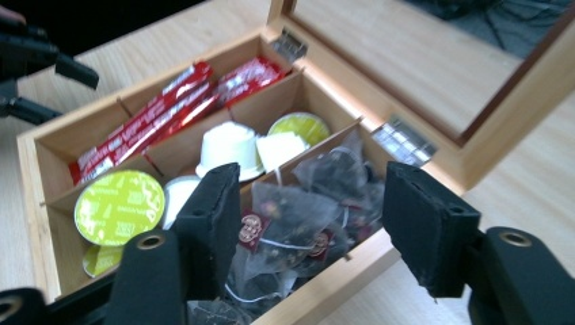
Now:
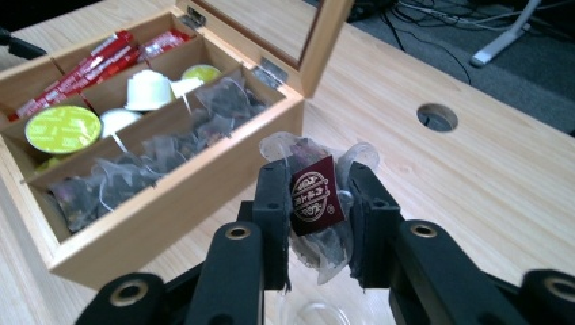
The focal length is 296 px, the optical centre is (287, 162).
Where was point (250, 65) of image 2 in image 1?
[372, 124]
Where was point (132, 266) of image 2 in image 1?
out of view
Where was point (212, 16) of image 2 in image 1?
[316, 44]
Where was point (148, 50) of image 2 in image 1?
[229, 86]
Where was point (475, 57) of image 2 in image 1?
out of view
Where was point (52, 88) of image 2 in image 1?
[116, 135]
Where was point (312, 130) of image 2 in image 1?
hidden
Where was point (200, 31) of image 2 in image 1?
[298, 64]
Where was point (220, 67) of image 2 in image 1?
[322, 114]
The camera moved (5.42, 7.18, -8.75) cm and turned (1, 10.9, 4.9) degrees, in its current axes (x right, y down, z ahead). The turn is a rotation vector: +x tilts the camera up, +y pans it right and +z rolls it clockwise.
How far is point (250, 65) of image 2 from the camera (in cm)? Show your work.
Match in image 1: (372, 124)
Lens distortion: small
Corrected for the turn = (372, 124) rotated by (-1, -10.9, -4.9) degrees = (310, 126)
Disparity in y = 126 − 65 = 61 px
Pixels from centre = 126 − 162 = -36 px
Depth = (focal length × move down − pixels from centre × move ahead) ÷ disparity = (296 × 7.18 − (-36) × (-8.75)) ÷ 61 = (2125.28 − 315) ÷ 61 = 1810.28 ÷ 61 = 29.7 cm
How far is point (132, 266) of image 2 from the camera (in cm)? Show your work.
Match in image 1: out of view, so can't triangulate
Depth by eye ≈ 24.3 cm
